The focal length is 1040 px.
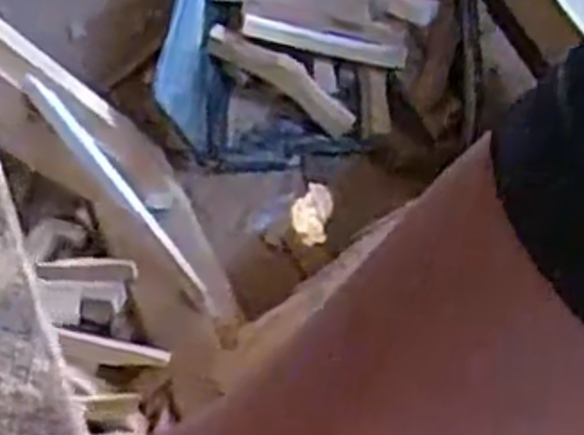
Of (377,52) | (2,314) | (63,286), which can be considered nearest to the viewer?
(2,314)

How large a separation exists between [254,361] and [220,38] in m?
0.45

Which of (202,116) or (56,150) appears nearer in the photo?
(56,150)

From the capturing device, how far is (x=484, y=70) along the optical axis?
1.42m

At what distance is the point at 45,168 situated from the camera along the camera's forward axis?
4.265 feet

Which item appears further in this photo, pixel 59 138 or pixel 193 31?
pixel 193 31

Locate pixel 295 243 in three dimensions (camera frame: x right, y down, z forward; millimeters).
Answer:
(5, 34, 1385)

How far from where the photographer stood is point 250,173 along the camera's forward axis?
4.635 feet

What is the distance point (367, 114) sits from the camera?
4.619ft

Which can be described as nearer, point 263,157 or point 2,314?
point 2,314

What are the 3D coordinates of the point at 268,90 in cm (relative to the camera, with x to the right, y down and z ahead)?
(-3.2, -17.5, 142.6)

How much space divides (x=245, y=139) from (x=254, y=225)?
0.13 m

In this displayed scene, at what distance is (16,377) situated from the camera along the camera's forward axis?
1.447 ft

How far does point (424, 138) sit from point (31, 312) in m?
1.01

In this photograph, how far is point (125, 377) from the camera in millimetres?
1219

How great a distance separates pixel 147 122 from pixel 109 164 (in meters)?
0.15

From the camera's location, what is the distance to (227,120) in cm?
143.7

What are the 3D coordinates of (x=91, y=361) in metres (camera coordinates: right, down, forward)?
(-0.229, 0.165, 1.216)

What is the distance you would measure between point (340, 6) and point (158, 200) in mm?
352

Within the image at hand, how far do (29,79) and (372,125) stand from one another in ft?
1.52

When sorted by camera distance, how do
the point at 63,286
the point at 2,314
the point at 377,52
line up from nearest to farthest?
the point at 2,314, the point at 63,286, the point at 377,52

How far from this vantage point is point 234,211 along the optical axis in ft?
4.54

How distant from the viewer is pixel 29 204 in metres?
1.43
